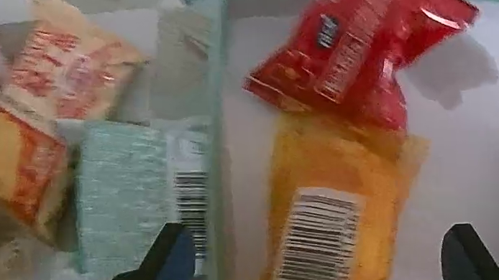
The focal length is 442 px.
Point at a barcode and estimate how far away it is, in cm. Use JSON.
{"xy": [332, 235], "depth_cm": 13.8}
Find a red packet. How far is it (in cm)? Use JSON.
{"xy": [361, 41], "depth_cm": 16.8}
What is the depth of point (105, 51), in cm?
17.7
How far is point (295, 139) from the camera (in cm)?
17.0
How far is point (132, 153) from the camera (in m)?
0.15
